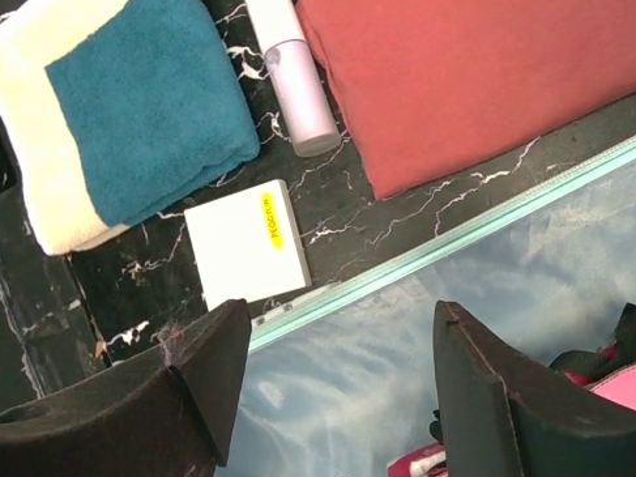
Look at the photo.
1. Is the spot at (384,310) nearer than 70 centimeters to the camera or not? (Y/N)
Y
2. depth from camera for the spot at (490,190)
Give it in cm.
It's about 35.2 centimeters away.
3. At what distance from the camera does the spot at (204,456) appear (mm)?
Roughly 109 millimeters.
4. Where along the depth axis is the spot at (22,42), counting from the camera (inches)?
Depth: 17.0 inches.
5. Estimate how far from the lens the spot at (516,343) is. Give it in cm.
Somewhere near 33.3 centimeters.
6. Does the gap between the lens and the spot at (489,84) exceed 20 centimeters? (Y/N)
Y
